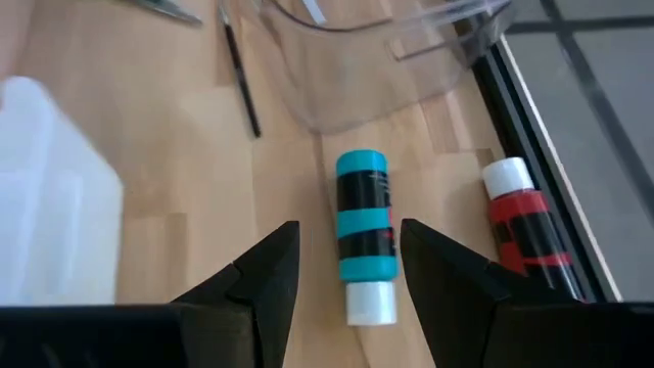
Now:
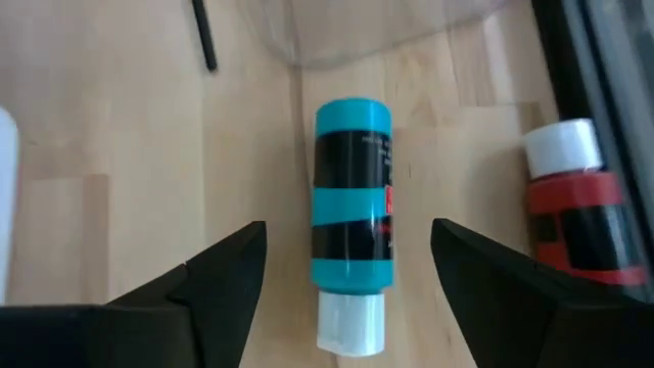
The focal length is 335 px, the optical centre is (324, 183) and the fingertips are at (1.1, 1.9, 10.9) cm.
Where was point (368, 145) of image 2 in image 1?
[373, 180]
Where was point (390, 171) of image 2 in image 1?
[390, 197]
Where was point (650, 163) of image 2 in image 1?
[567, 184]
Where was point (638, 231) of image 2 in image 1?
[566, 231]
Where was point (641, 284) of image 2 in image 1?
[570, 265]
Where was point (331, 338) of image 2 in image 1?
[358, 313]
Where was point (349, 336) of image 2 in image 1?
[371, 310]
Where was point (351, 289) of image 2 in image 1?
[368, 278]
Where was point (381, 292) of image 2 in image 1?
[390, 280]
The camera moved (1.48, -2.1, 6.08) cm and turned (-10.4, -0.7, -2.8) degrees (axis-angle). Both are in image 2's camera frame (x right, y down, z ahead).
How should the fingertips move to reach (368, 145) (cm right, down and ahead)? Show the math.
In image 1: (373, 180)
Lens distortion: small
Without the rotation = (373, 180) rotated by (10.4, 0.7, 2.8) degrees = (380, 121)
Shift in y = 121 − 145 = -24 px
Pixels from centre = 121 − 183 = -62 px
Depth = (focal length × move down − pixels from centre × move ahead) / shift = (335 × (-2.1) − (-62) × 6.08) / (-24) = (-703.5 − (-376.96)) / (-24) = -326.54 / (-24) = 13.6 cm
Right of the camera = (x − centre x) × depth / focal length = (368 − 324) × 13.6 / 335 = 1.8 cm
Down from the camera = (y − centre y) × depth / focal length = (145 − 183) × 13.6 / 335 = -1.5 cm
Offset = (right, down, depth) − fingertips = (1.8, -1.5, 13.6) − (1.1, 1.9, 10.9) = (0.7, -3.4, 2.7) cm
Between the fingers? no
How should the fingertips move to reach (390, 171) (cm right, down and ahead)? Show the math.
In image 1: (390, 197)
Lens distortion: small
Without the rotation = (390, 197) rotated by (10.4, 0.7, 2.8) degrees = (396, 139)
Shift in y = 139 − 171 = -32 px
Pixels from centre = 139 − 183 = -44 px
Depth = (focal length × move down − pixels from centre × move ahead) / shift = (335 × (-2.1) − (-44) × 6.08) / (-32) = (-703.5 − (-267.52)) / (-32) = -435.98 / (-32) = 13.6 cm
Right of the camera = (x − centre x) × depth / focal length = (390 − 324) × 13.6 / 335 = 2.7 cm
Down from the camera = (y − centre y) × depth / focal length = (171 − 183) × 13.6 / 335 = -0.5 cm
Offset = (right, down, depth) − fingertips = (2.7, -0.5, 13.6) − (1.1, 1.9, 10.9) = (1.6, -2.4, 2.7) cm
Between the fingers? no
